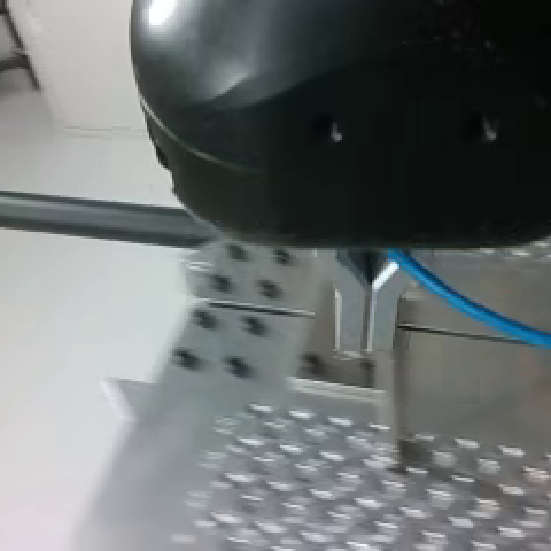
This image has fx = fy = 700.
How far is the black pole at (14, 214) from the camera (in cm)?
54.9
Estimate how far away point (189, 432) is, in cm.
34.7
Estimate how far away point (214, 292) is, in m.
0.417
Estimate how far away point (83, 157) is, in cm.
180.9
